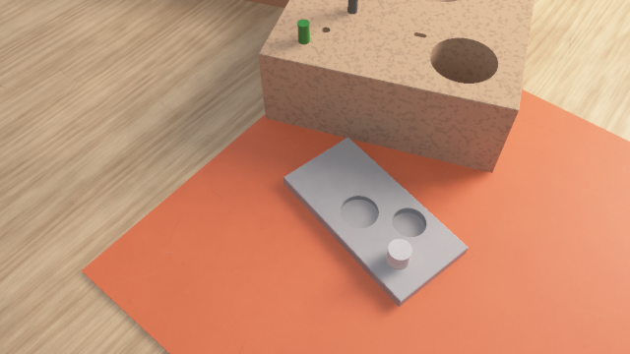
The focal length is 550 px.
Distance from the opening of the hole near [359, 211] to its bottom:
0.5 centimetres
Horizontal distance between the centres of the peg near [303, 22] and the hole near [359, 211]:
11.4 centimetres
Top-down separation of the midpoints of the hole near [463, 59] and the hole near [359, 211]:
11.3 centimetres
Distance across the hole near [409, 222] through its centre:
2.3 centimetres
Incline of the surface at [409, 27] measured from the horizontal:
0 deg
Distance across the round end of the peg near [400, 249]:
1.5 centimetres
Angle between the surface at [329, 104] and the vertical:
0 deg
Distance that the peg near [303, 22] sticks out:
1.6 centimetres
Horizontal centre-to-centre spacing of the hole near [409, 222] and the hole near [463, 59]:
10.3 centimetres
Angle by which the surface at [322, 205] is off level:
0 deg
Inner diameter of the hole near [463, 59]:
4.6 centimetres
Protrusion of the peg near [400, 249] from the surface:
1.3 centimetres
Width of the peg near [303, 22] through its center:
0.8 centimetres
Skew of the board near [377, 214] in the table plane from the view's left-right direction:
52 deg
